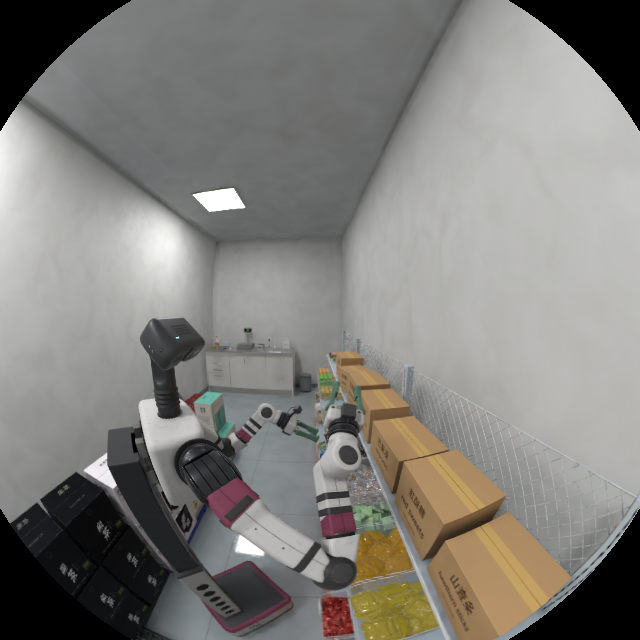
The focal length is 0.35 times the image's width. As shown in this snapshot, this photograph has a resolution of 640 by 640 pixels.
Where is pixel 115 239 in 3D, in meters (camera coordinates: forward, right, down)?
(1.625, -2.265, -0.892)

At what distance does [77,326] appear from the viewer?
1.190 metres

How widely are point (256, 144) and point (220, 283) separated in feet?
11.552

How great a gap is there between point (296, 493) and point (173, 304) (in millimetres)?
3150

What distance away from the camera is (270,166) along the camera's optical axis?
80.03 inches

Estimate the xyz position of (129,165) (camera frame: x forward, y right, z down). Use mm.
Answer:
(1375, -2078, -1685)

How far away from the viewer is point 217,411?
6.838 ft

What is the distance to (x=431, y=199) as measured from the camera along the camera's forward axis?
1.085m

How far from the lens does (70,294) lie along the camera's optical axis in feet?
3.571

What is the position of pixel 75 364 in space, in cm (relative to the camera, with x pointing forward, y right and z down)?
(113.2, -224.8, 40.9)

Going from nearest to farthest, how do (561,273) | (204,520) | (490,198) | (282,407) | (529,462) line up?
(561,273)
(529,462)
(490,198)
(204,520)
(282,407)

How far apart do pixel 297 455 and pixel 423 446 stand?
2.073 metres

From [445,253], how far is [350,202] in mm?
2387

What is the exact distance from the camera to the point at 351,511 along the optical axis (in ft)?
1.070

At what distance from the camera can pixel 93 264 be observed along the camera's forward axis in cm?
135.5

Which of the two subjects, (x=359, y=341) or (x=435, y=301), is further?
(x=359, y=341)

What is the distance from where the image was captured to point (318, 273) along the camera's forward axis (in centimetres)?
473.0

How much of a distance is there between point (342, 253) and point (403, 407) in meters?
4.165

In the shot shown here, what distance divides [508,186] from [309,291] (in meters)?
4.329

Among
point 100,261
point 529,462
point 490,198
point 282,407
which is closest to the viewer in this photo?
point 529,462

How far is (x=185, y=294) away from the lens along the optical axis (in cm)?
341.7

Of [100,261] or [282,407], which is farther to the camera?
[282,407]

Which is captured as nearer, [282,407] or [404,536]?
[404,536]
